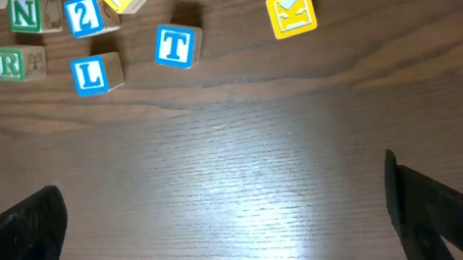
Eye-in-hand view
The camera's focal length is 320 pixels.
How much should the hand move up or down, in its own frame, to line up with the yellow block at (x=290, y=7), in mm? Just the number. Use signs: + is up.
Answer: 28
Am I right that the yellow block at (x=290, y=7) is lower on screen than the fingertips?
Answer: no
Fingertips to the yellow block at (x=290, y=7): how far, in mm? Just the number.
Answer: 169
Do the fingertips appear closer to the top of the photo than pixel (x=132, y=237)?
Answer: yes
